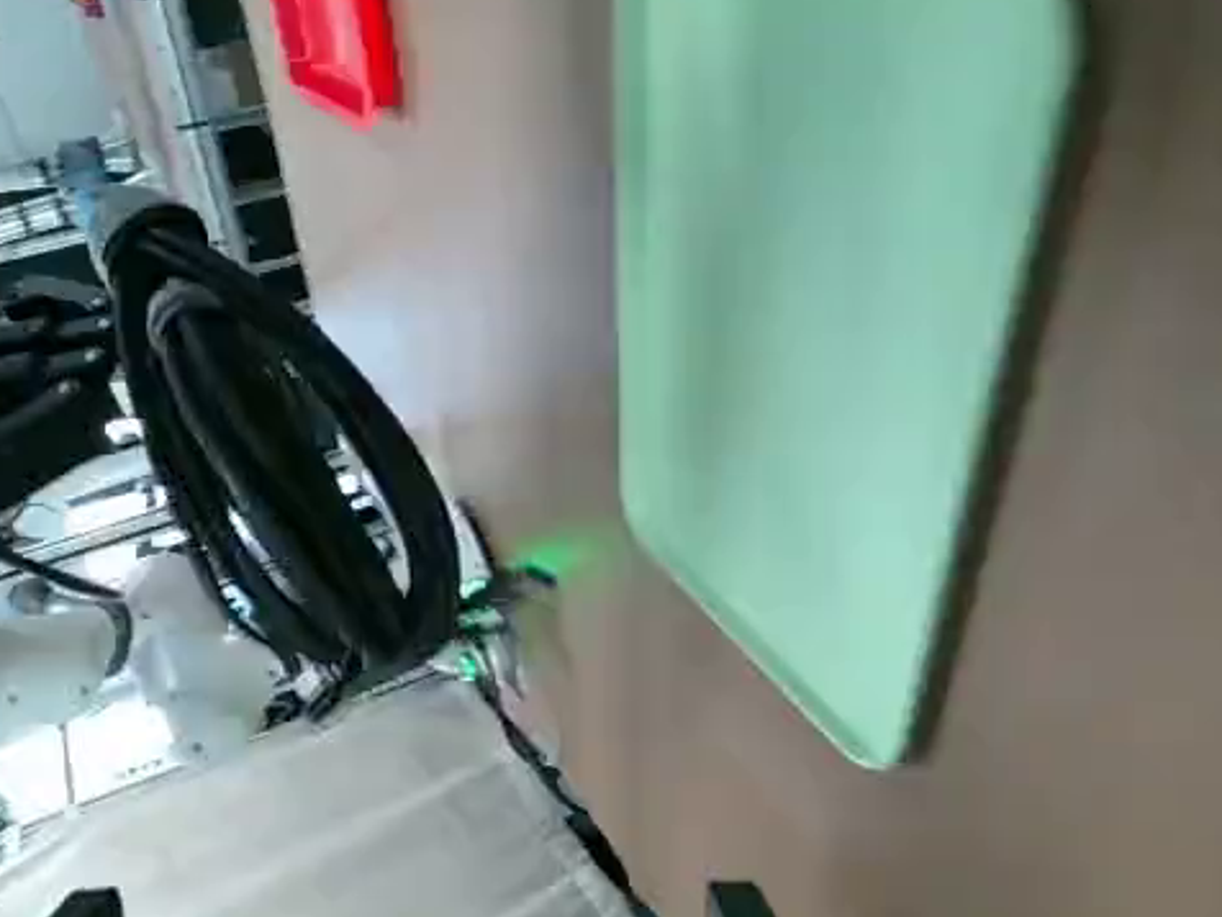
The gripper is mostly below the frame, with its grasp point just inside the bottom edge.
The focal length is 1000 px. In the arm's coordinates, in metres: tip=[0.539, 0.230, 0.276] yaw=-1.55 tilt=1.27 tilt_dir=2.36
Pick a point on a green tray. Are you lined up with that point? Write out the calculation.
Green tray: at (843, 93)
Going straight down, the gripper lands: right of the image
Error right in the image ≈ -0.243 m
Error up in the image ≈ -0.022 m
Image right, in the arm's axes = (cos(yaw), sin(yaw)) = (cos(-1.55), sin(-1.55)) = (0.021, -1.000)
Image up, in the arm's axes = (-sin(yaw), cos(yaw)) = (1.000, 0.021)
Move = error right × image right + error up × image up = -0.243 × (0.021, -1.000) + (-0.022) × (1.000, 0.021) = (-0.027, 0.243) m
Target = tip + move = (0.539, 0.230) + (-0.027, 0.243) = (0.512, 0.473) m
Distance to move = √((-0.027)² + 0.243²) = 0.244 m
Lined up (within 0.02 m)? 0.244 ≥ 0.02, so no
